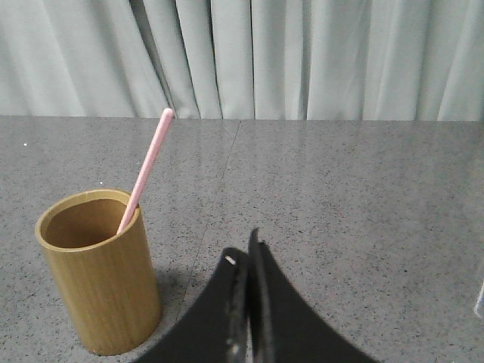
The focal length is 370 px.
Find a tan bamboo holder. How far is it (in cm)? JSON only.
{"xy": [100, 283], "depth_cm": 29.4}
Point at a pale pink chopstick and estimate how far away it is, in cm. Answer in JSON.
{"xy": [145, 171], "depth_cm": 30.2}
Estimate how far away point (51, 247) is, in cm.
27.7
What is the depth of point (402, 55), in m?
0.682
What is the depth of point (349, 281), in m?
0.406
